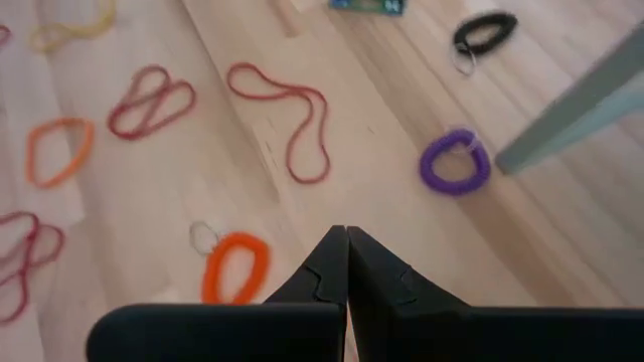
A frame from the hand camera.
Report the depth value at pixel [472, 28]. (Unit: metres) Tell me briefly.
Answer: Pixel [472, 28] is at a depth of 0.284 metres.
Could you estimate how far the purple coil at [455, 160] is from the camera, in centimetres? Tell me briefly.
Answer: The purple coil at [455, 160] sits 24.5 centimetres from the camera.
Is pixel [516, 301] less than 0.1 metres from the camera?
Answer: no
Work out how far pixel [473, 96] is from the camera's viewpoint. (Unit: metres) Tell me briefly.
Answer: Pixel [473, 96] sits 0.264 metres from the camera.
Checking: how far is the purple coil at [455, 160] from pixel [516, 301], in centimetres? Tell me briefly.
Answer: Measured point to point, the purple coil at [455, 160] and pixel [516, 301] are 10.3 centimetres apart.
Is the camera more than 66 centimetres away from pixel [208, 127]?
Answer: no
